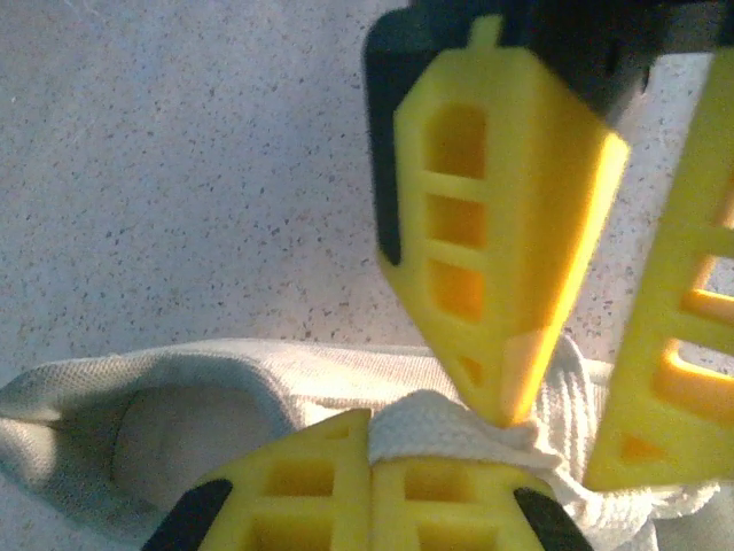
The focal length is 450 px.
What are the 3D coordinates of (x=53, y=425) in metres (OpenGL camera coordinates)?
(-0.087, -0.042, -0.123)

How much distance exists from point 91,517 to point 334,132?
200mm

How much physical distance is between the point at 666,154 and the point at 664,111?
0.02m

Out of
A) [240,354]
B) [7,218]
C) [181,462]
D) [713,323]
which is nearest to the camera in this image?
[713,323]

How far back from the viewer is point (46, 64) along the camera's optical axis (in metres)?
0.34

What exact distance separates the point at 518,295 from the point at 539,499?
2.8 cm

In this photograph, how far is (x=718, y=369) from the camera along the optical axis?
0.16 meters

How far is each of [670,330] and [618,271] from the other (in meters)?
0.14

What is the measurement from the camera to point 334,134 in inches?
9.63

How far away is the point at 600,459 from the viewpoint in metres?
0.07

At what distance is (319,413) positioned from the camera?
10.1 cm

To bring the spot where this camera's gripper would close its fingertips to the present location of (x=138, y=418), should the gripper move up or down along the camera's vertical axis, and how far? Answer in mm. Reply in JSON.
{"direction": "down", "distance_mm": 20}

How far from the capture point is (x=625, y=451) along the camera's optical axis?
6.1cm

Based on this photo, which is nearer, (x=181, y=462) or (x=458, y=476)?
(x=458, y=476)

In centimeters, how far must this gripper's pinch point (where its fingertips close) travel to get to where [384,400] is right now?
1.6

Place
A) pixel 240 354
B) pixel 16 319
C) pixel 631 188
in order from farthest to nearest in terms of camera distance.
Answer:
pixel 16 319, pixel 631 188, pixel 240 354

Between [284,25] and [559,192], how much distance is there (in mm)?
287

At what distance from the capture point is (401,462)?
0.07 metres

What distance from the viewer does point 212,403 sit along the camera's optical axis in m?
0.17

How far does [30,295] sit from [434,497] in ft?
0.90

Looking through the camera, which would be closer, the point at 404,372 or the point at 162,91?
the point at 404,372

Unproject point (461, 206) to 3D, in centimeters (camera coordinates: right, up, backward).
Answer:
(1.5, 1.1, -6.9)

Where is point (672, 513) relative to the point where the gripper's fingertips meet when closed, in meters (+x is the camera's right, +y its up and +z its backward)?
(0.070, -0.021, -0.010)

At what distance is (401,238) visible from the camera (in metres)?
0.07

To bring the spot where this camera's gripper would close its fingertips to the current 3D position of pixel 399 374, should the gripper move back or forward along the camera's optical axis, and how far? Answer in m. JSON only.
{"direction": "forward", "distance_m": 0.035}

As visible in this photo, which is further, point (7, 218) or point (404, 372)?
point (7, 218)

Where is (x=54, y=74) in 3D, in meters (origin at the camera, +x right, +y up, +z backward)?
(-0.239, 0.153, -0.337)
